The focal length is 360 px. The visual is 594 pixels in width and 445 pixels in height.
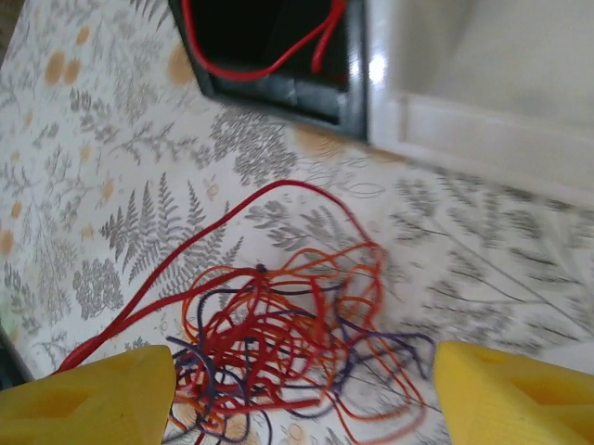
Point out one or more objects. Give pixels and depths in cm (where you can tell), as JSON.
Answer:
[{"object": "lone red cable", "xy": [243, 75]}, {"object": "white bin", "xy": [483, 139], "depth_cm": 13.6}, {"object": "black bin", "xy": [278, 94], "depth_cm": 18.8}]

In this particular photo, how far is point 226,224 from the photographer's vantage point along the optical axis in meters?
0.24

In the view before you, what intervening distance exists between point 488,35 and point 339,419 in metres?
0.21

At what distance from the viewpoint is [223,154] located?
25.4 centimetres

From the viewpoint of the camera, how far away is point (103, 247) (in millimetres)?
309

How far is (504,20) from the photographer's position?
17.2 centimetres

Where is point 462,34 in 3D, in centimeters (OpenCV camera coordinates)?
(8.1, -9.4, 17.9)

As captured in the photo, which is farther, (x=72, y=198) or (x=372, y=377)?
(x=72, y=198)

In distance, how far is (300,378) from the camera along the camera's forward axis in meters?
0.20

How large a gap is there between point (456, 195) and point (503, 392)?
124mm

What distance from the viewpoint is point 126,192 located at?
303mm

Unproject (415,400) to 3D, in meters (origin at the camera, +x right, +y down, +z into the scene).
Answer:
(0.055, 0.085, 0.171)

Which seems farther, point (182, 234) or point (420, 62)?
point (182, 234)

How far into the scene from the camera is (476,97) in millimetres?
173

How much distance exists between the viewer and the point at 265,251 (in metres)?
0.23

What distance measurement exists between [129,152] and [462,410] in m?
0.31

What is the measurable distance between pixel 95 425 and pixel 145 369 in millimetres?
18

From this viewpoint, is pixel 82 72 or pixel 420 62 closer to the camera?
pixel 420 62
